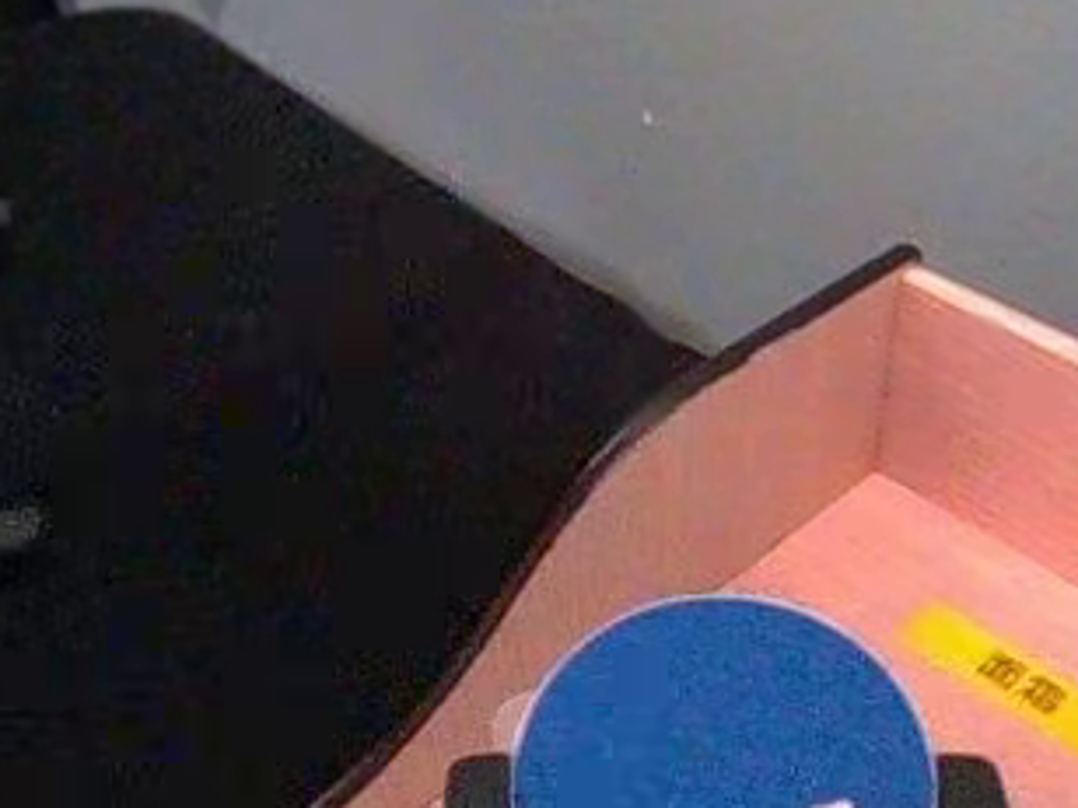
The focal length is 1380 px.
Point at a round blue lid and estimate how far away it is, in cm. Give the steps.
Pixel: (726, 792)
Edge pixels: (512, 790), (936, 790)
Apparent size = 936 − 512 = 424 px
True size ≈ 4.5 cm
Distance from the camera = focal length × true size ÷ apparent size = 1380 × 4.5 ÷ 424 = 14.6 cm
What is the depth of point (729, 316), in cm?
48.0
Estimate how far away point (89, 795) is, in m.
0.342
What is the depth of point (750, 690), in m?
0.154
